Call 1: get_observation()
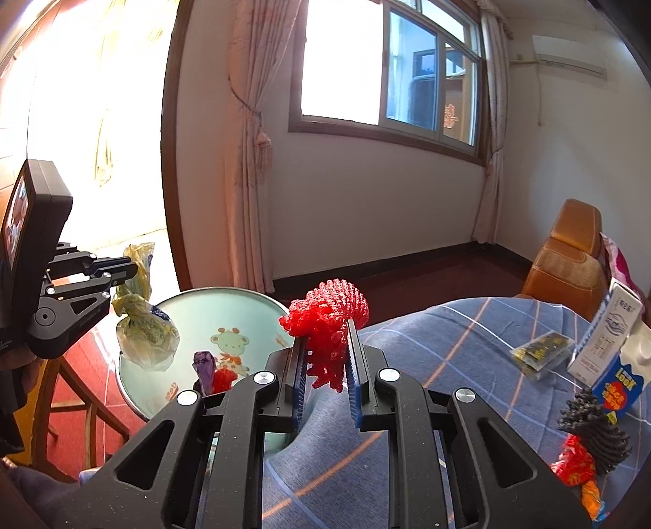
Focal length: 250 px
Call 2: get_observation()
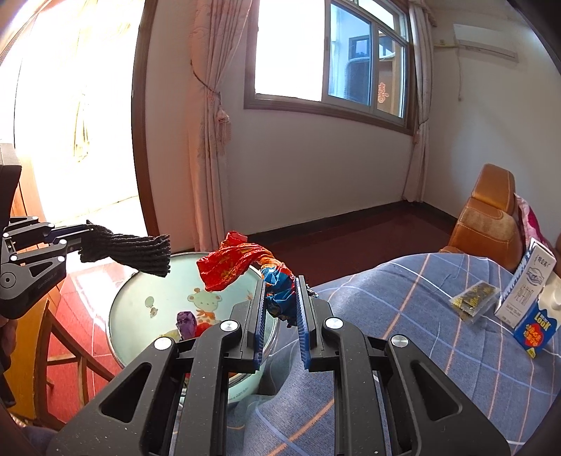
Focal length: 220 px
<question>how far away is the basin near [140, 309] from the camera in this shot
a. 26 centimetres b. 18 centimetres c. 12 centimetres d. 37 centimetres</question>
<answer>a. 26 centimetres</answer>
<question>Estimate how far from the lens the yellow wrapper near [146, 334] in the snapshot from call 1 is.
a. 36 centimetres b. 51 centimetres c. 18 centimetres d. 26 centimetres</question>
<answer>c. 18 centimetres</answer>
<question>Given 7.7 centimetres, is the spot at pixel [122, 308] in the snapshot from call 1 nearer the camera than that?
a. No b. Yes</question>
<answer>a. No</answer>
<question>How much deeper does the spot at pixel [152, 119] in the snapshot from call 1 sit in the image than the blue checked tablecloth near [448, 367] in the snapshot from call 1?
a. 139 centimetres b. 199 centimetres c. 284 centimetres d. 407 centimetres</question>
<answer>a. 139 centimetres</answer>
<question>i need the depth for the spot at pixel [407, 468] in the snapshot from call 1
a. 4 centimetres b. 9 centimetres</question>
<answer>a. 4 centimetres</answer>
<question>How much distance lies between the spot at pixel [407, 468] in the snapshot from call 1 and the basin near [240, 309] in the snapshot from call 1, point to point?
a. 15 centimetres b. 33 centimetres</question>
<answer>b. 33 centimetres</answer>
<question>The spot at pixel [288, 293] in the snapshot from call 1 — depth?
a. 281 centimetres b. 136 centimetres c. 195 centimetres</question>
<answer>b. 136 centimetres</answer>
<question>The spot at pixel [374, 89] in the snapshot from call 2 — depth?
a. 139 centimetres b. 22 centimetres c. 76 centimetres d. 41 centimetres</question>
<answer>a. 139 centimetres</answer>
